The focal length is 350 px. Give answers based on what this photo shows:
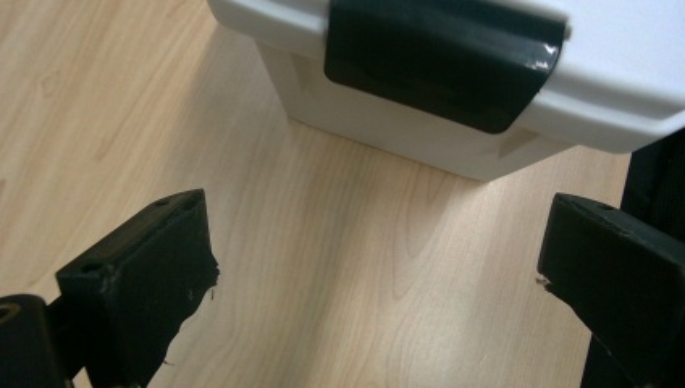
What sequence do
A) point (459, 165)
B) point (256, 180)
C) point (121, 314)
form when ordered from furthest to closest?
point (256, 180), point (459, 165), point (121, 314)

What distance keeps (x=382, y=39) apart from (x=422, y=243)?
0.16 m

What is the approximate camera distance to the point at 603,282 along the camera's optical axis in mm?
74

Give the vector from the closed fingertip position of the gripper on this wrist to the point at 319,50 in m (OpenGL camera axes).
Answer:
(-0.018, 0.056, -0.005)

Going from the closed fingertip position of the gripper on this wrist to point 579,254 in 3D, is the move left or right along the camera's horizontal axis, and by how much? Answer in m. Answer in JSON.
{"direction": "right", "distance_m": 0.045}

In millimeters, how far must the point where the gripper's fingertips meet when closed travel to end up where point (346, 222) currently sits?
124

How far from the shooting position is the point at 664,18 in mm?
100

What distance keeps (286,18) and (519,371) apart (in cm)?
23.6

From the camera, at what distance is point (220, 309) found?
227 millimetres

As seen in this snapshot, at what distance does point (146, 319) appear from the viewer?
0.217 ft

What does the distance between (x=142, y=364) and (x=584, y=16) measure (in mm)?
140

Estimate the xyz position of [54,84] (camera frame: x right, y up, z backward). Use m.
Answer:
(-0.211, 0.080, -0.254)

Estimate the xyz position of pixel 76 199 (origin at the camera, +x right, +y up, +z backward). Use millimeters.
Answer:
(-184, -4, -240)

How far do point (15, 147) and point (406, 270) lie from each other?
0.29 meters

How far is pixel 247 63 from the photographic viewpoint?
0.845 ft

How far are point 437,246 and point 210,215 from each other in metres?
0.15

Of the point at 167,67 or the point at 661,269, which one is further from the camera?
the point at 167,67

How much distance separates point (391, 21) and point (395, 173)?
5.78 inches

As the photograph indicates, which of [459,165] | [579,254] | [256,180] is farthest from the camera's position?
[256,180]

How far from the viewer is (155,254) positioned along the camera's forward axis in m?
0.07

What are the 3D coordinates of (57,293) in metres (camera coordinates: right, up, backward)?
(-0.188, -0.065, -0.229)

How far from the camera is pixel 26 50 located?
25.8cm

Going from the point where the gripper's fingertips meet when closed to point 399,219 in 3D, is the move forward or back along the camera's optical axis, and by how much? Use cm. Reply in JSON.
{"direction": "forward", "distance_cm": 12.3}

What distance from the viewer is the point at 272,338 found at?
0.22 metres

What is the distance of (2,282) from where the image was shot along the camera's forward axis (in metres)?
0.23

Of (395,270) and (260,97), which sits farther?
(260,97)

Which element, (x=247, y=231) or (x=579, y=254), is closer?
(x=579, y=254)
